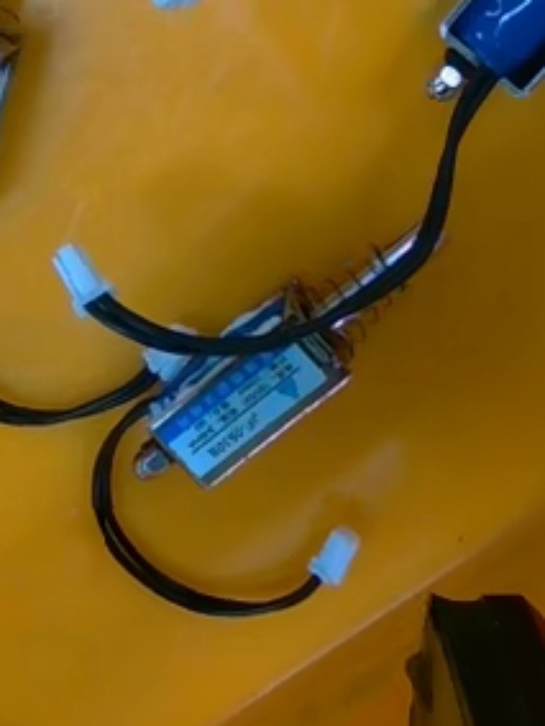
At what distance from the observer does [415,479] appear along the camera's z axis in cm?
17.5

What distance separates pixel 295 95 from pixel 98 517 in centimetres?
8.0

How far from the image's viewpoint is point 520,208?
0.153 meters

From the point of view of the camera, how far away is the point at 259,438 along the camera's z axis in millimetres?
156

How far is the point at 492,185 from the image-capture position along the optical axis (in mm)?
151

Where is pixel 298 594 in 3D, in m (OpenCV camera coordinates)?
(0.004, 0.038, 0.182)

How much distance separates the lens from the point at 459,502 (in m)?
0.177

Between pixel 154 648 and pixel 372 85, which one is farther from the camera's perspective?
pixel 154 648

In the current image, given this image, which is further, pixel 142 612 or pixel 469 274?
pixel 142 612

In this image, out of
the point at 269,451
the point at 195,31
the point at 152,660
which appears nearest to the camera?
the point at 195,31

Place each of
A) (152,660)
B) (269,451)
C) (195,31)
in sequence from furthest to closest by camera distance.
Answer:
(152,660) > (269,451) > (195,31)

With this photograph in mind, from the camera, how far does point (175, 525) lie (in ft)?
0.593

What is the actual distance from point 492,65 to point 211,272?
0.176 feet

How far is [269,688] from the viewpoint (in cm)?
19.6

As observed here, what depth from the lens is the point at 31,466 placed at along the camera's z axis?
0.578 ft

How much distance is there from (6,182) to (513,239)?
0.078m

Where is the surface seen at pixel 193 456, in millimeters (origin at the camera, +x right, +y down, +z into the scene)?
(-12, 14, 158)

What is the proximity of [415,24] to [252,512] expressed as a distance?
8.6 centimetres

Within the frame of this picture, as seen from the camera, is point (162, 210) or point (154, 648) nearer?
point (162, 210)

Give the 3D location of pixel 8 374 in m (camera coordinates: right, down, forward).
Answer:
(-0.044, 0.002, 0.168)

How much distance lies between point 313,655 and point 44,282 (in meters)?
0.083

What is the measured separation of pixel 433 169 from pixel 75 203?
0.055m

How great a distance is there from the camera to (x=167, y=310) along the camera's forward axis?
6.39 inches
